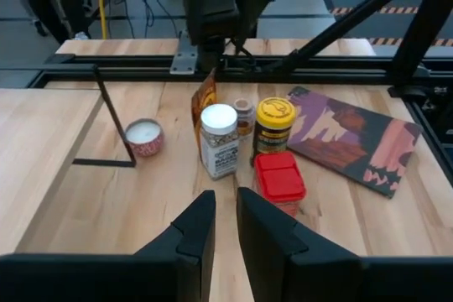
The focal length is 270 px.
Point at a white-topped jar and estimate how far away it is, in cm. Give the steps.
Position in the image: (220, 137)
Endpoints: (201, 143), (238, 140)
Span in pixels = sqrt((238 - 201)**2 + (143 - 140)**2) = 37 px
Real span ~ 4.9 cm
Depth = focal length * real span / span in pixels = 270 * 4.9 / 37 = 35.8 cm
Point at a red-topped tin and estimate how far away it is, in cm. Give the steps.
Position in the image: (281, 184)
Endpoints: (259, 189), (302, 178)
Span in pixels = sqrt((302 - 259)**2 + (189 - 178)**2) = 44 px
Real span ~ 5.0 cm
Depth = focal length * real span / span in pixels = 270 * 5.0 / 44 = 30.7 cm
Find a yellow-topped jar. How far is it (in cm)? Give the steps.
Position in the image: (275, 110)
Endpoints: (254, 128), (290, 132)
Span in pixels = sqrt((290 - 254)**2 + (132 - 128)**2) = 36 px
Real span ~ 4.5 cm
Depth = focal length * real span / span in pixels = 270 * 4.5 / 36 = 33.8 cm
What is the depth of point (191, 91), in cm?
54.9
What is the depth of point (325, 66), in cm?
55.5
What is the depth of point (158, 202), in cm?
38.6
